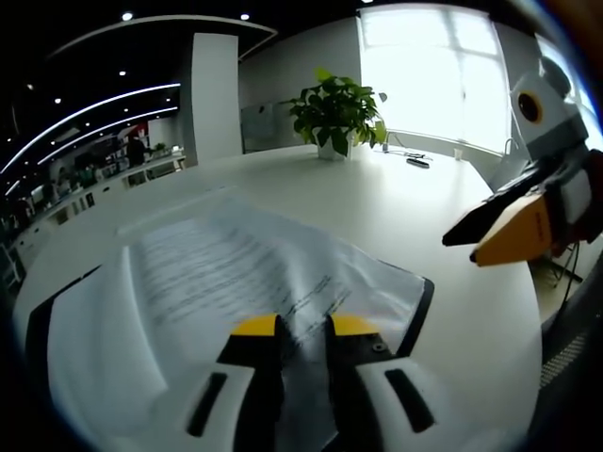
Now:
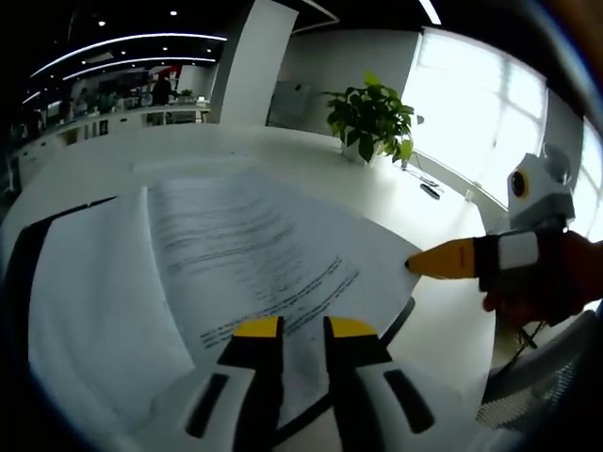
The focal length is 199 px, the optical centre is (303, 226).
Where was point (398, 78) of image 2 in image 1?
[351, 67]
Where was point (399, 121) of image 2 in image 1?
[364, 105]
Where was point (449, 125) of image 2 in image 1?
[416, 94]
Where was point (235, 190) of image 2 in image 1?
[212, 225]
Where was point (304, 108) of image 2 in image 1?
[274, 127]
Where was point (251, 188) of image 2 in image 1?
[228, 218]
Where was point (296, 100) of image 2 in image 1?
[264, 121]
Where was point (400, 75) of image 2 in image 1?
[353, 63]
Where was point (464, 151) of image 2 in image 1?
[437, 114]
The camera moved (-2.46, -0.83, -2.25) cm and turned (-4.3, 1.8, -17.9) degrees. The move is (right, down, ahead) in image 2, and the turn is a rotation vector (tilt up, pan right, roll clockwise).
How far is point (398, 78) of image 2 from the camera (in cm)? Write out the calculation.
In image 1: (351, 67)
Lens distortion: too large to triangulate
Depth by eye ≈ 175.1 cm
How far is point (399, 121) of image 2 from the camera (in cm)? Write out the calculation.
In image 1: (364, 105)
Lens distortion: too large to triangulate
Depth by eye ≈ 61.4 cm
